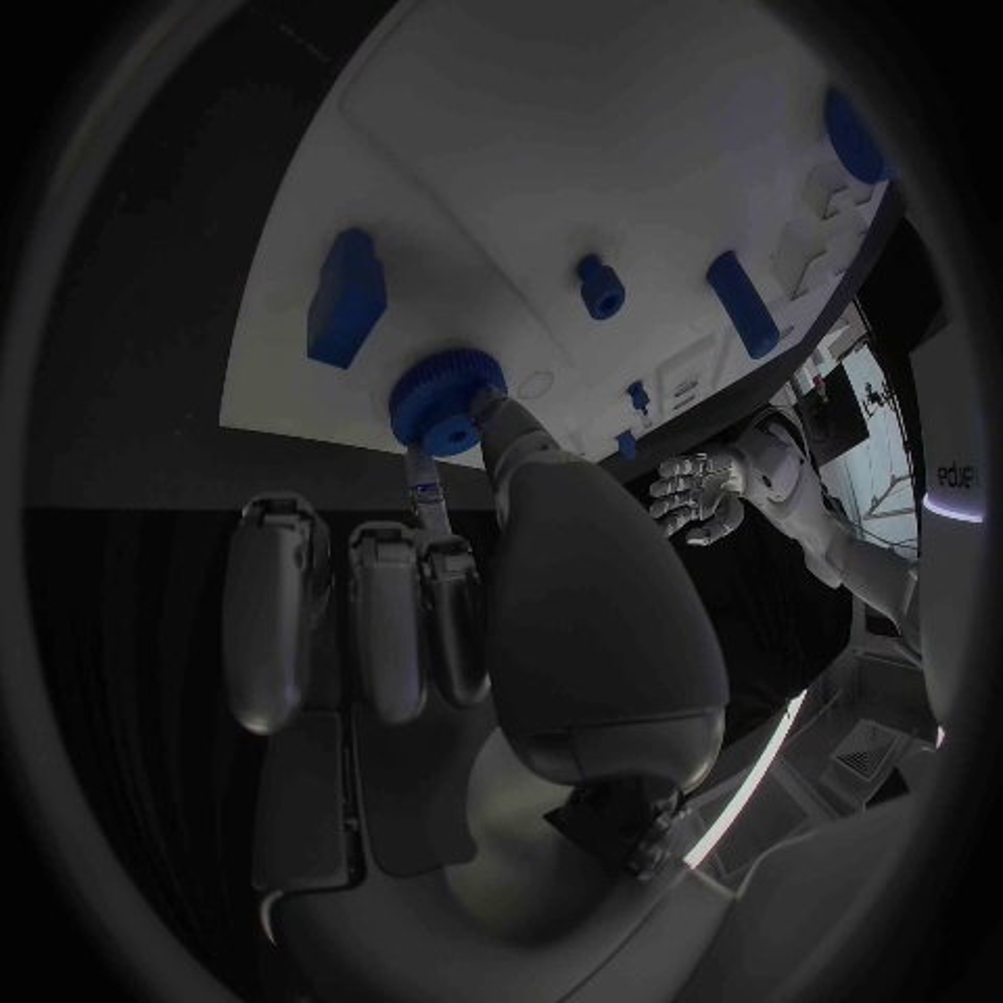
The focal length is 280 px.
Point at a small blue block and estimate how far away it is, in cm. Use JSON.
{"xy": [350, 297], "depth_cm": 5.2}
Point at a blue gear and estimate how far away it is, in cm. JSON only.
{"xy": [429, 406], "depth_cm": 12.6}
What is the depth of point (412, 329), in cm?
9.8
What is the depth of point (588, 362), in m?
0.134
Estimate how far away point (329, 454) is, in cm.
15.5
